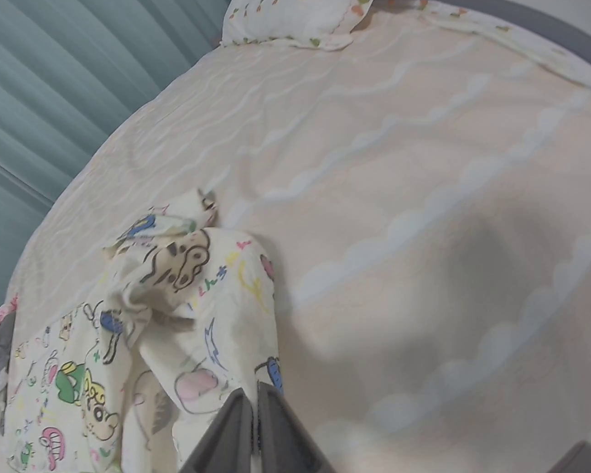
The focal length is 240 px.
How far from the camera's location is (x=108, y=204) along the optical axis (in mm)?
350

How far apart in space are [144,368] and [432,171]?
0.716 ft

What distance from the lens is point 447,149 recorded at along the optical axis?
0.149 meters

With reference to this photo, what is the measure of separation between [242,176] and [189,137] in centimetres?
19.6

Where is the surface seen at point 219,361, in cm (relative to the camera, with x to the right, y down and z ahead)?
(-3.5, 5.9, 9.8)

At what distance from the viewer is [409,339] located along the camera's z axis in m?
0.100

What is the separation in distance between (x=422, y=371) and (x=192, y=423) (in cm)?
11.4

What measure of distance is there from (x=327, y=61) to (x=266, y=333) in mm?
348

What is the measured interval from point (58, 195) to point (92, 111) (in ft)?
1.923

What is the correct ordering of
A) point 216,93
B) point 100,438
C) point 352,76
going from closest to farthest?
point 100,438 → point 352,76 → point 216,93

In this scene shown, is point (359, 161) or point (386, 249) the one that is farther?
point (359, 161)

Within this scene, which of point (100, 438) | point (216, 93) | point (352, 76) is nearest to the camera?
point (100, 438)

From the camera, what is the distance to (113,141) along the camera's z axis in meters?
0.703

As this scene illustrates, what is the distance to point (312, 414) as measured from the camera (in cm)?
9.3

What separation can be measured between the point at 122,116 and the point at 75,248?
3.504 ft

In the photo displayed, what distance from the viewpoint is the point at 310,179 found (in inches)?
6.79

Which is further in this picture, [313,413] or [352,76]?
[352,76]

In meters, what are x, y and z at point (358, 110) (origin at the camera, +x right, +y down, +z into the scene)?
(0.058, -0.111, 0.199)

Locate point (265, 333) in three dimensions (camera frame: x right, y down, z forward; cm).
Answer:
(-1.3, 4.4, 10.2)

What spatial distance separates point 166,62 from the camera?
951 millimetres

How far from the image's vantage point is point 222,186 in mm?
211

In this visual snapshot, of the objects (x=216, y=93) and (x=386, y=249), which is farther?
(x=216, y=93)

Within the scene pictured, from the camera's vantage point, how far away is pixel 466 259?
0.110 metres
